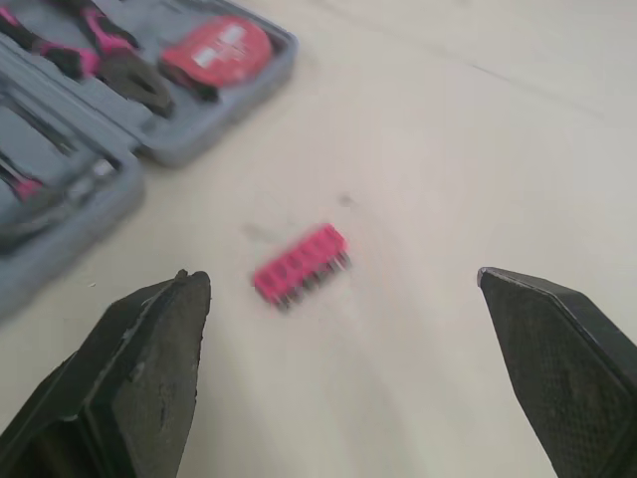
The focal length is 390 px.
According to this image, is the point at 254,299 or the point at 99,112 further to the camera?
the point at 99,112

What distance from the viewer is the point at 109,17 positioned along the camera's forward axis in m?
0.252

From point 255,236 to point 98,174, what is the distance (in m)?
0.084

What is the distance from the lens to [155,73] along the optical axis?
0.227 m

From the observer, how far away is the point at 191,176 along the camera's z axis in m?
0.207

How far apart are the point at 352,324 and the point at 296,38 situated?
18.6 cm

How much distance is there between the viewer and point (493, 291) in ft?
0.307

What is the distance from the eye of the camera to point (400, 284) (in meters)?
0.176

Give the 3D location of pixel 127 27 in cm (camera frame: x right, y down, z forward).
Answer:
(-12.5, -13.8, 24.8)

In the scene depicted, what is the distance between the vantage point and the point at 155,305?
0.231ft

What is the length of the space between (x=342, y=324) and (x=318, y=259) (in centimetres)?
3.1

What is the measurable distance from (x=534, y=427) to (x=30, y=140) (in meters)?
0.252

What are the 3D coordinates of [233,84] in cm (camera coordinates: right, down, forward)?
(-5.1, -9.2, 22.6)

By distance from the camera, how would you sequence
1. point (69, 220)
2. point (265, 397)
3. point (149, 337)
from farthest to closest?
point (69, 220), point (265, 397), point (149, 337)

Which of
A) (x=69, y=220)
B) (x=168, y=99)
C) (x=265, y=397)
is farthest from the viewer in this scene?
(x=168, y=99)

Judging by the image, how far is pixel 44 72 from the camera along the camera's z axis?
0.227 meters

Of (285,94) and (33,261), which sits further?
(285,94)

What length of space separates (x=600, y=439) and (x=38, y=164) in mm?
243

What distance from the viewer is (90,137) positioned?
199mm

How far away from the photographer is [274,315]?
0.171 metres

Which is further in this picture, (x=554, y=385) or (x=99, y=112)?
(x=99, y=112)

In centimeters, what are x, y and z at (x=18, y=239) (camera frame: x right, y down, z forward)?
(-14.0, 0.0, 17.7)

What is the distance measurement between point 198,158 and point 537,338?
0.187 m
